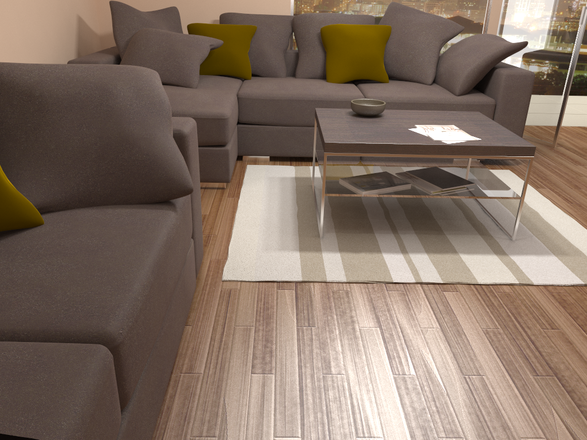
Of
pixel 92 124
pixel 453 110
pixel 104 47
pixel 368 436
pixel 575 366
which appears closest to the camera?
pixel 368 436

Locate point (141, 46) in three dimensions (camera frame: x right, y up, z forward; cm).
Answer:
(-117, 133, 390)

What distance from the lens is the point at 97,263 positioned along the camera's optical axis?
4.62 feet

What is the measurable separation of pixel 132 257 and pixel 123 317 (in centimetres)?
27

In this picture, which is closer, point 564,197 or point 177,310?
point 177,310

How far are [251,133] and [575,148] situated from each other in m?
3.07

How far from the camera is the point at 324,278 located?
2.45 meters

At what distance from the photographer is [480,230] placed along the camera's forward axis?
3007mm

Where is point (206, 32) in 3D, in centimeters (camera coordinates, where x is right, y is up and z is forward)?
(-76, 165, 446)

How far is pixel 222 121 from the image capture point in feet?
10.9

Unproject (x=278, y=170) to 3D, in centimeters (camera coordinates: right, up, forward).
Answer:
(-12, 38, 393)

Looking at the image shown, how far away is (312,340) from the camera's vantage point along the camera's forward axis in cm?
203

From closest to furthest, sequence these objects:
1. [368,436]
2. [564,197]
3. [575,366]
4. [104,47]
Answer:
[368,436]
[575,366]
[564,197]
[104,47]

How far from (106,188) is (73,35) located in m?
3.30

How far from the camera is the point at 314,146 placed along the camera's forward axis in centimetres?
350

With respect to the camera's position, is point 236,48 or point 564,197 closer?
point 564,197

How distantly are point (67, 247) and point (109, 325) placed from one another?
1.32ft

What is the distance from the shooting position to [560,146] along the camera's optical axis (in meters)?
4.81

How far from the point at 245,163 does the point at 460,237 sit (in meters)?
1.86

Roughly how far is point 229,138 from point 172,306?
72.9 inches

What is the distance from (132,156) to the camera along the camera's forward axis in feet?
5.87

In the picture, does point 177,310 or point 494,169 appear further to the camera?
point 494,169

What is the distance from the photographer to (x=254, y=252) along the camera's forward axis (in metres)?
2.68
